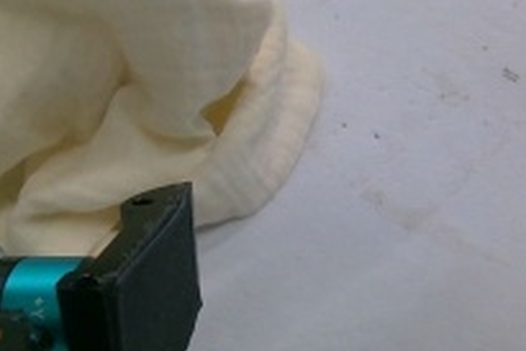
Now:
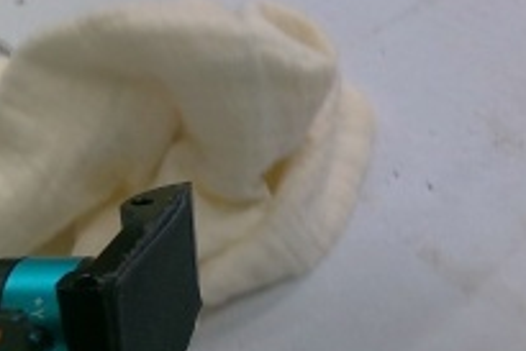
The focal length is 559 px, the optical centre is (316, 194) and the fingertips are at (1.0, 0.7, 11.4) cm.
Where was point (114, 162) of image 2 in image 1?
[59, 101]
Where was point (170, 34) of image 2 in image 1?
out of view
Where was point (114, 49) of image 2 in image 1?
out of view
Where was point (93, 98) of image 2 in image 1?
[35, 33]
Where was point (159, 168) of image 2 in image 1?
[106, 112]
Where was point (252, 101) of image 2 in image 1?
[188, 31]
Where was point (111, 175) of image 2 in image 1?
[60, 118]
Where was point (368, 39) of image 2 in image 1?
[322, 4]
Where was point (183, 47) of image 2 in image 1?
out of view
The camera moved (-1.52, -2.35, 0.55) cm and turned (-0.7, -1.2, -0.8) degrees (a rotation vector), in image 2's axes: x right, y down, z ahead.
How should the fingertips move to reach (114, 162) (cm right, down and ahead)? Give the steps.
Same point in image 1: (59, 101)
Lens distortion: small
Corrected for the turn = (59, 101) rotated by (0.7, 1.2, 0.8) degrees = (74, 91)
Parallax in y = 91 - 162 = -71 px
Pixels from centre = 91 - 194 = -103 px
Depth = (focal length × move down - pixels from centre × move ahead) / parallax = (559 × (-2.35) - (-103) × 0.55) / (-71) = (-1313.65 - (-56.65)) / (-71) = -1257 / (-71) = 17.7 cm
Right of the camera = (x - centre x) × depth / focal length = (114 - 316) × 17.7 / 559 = -6.4 cm
Down from the camera = (y - centre y) × depth / focal length = (162 - 194) × 17.7 / 559 = -1.0 cm
Offset = (right, down, depth) - fingertips = (-6.4, -1.0, 17.7) - (1.0, 0.7, 11.4) = (-7.4, -1.7, 6.3) cm
If I closed now, would that point be between the fingertips? no
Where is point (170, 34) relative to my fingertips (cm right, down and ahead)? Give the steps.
Same point in image 1: out of view, so can't triangulate
Depth ≈ 14.4 cm
Right of the camera = (x - centre x) × depth / focal length = (170 - 316) × 14.4 / 559 = -3.8 cm
Down from the camera = (y - centre y) × depth / focal length = (34 - 194) × 14.4 / 559 = -4.1 cm
Offset = (right, down, depth) - fingertips = (-3.8, -4.1, 14.4) - (1.0, 0.7, 11.4) = (-4.8, -4.8, 3.0) cm
If I closed now, would that point be between the fingertips? no
